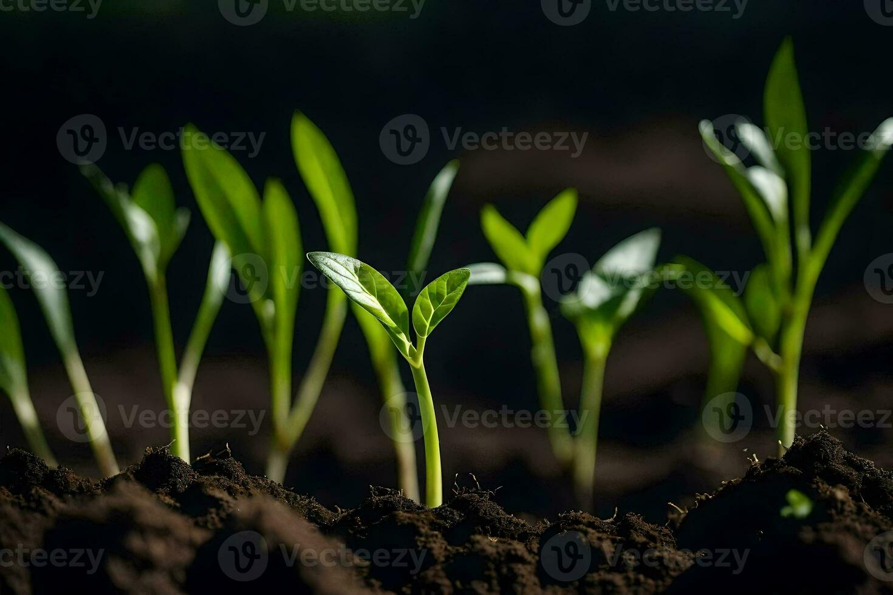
If the pointed green leaf seen at (791, 127) and the sunlit leaf seen at (438, 300) were placed side by side, the bigger would be the pointed green leaf.
A gripper closing on the pointed green leaf seen at (791, 127) needs an opening of about 0.7 cm.
The length of the pair of cotyledon leaves seen at (391, 299) is about 2.3 cm.
Between the green sprout seen at (153, 258) and the slender stem seen at (169, 366), the physically larger object is the green sprout.
